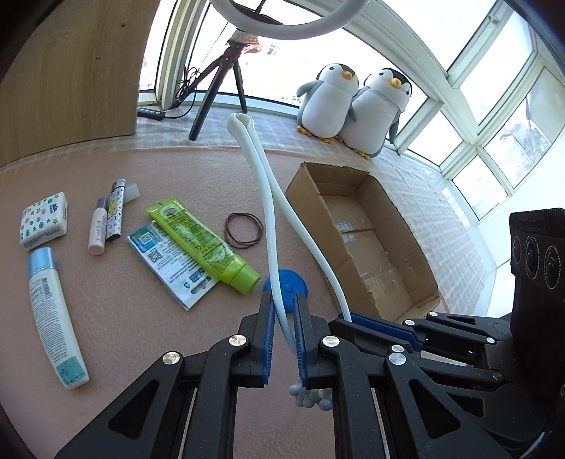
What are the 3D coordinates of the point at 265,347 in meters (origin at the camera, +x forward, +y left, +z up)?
(0.077, 0.007, -0.041)

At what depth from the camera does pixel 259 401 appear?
0.556ft

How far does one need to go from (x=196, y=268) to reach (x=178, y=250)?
1.10 inches

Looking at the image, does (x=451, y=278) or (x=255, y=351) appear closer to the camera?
(x=255, y=351)

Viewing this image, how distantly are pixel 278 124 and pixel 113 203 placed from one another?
16.70 inches

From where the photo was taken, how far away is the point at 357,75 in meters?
0.477

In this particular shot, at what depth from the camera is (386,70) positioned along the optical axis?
41.3 cm

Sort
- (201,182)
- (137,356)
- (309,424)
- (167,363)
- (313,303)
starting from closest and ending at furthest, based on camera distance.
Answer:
(167,363), (137,356), (309,424), (313,303), (201,182)

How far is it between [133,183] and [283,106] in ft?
1.496

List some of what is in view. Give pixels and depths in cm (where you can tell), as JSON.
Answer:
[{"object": "green tube", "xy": [203, 245], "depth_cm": 22.3}, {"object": "printed sachet", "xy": [173, 263], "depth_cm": 20.4}, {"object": "blue round disc", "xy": [291, 287], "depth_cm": 24.1}, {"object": "white folded cord", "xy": [268, 198]}, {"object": "small beige tube", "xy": [97, 230], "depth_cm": 17.0}]

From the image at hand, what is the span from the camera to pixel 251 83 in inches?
17.27

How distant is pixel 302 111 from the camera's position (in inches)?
19.05

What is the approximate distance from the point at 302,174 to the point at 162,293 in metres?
0.230

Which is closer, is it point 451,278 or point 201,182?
point 201,182

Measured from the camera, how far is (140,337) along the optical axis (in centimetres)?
15.8

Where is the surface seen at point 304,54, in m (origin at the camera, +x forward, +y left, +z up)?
(0.401, -0.053, 0.476)

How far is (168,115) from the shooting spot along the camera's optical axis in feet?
1.131

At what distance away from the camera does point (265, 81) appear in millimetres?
445
